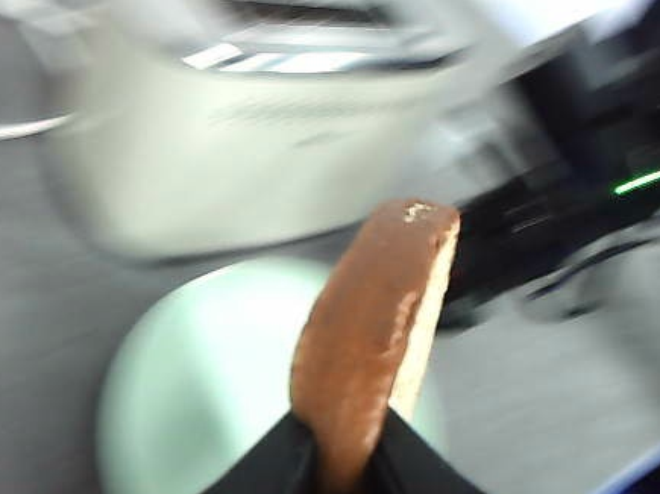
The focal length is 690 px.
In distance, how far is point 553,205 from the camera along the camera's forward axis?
0.408 metres

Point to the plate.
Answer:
(208, 397)

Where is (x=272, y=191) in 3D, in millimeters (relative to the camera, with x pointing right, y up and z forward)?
(-41, 39, 488)

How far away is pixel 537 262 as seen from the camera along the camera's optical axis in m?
0.427

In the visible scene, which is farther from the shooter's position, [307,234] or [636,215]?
[307,234]

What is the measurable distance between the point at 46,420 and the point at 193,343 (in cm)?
9.9

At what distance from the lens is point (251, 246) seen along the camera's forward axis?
0.537 m

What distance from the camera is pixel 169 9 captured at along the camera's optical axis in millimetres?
391

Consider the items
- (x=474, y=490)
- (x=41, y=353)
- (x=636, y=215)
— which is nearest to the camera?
(x=474, y=490)

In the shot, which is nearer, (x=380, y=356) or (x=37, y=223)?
(x=380, y=356)

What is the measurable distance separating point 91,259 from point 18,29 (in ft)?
0.898

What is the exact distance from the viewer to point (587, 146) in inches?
15.16

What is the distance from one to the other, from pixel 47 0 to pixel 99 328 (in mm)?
387

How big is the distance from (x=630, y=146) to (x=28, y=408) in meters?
0.367

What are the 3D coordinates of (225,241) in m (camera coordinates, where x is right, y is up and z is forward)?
(-0.077, 0.004, 0.511)

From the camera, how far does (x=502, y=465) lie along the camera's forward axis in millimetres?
494

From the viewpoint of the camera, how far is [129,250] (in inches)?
19.22

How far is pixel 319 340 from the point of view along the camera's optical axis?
0.353 ft
